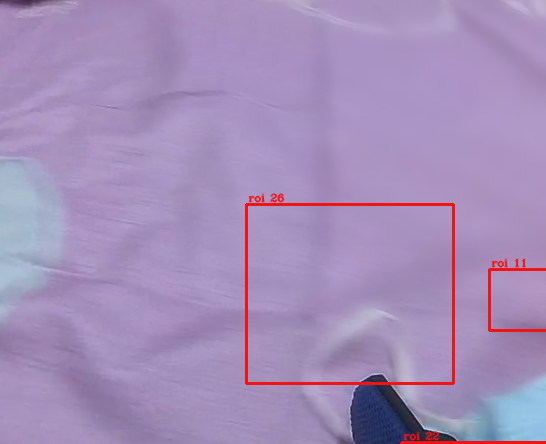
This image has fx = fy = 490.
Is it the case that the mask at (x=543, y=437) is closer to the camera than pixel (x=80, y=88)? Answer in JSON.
{"result": true}

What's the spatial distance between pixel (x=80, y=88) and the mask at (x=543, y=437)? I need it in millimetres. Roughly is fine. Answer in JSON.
{"result_mm": 288}

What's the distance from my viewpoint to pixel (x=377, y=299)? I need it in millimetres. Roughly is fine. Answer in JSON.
{"result_mm": 176}

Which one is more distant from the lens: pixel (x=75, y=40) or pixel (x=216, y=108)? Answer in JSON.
{"result": "pixel (x=75, y=40)"}

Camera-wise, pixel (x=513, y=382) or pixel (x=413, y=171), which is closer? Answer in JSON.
{"result": "pixel (x=513, y=382)"}

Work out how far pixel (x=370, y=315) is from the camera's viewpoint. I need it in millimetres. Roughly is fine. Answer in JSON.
{"result_mm": 170}

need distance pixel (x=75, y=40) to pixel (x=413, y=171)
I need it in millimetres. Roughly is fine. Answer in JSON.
{"result_mm": 257}

